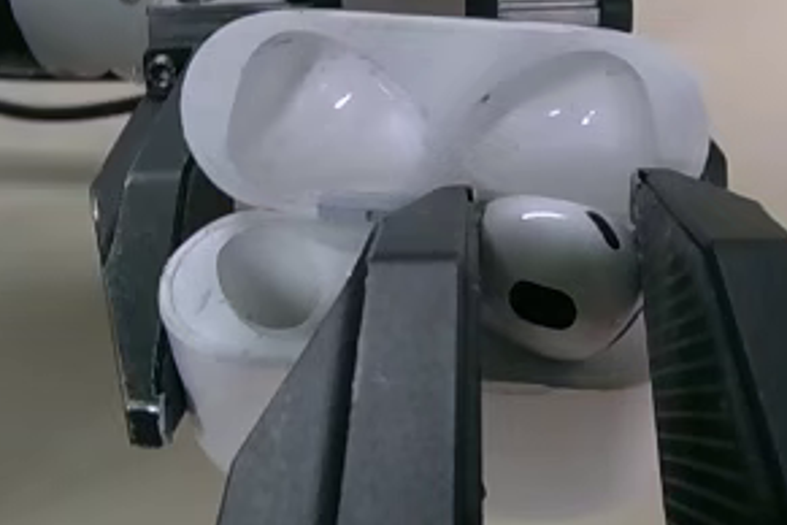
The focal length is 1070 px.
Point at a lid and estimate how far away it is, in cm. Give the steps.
Location: (317, 112)
Opposite edges: (182, 115), (704, 115)
Size in pixels = 704 − 182 = 522 px
True size ≈ 5.2 cm
Depth = focal length × true size / size in pixels = 1070 × 5.2 / 522 = 10.7 cm
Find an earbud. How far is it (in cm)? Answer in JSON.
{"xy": [558, 261], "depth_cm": 9.6}
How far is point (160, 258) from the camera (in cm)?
11.9
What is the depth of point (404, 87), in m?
0.109
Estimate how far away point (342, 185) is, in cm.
10.7
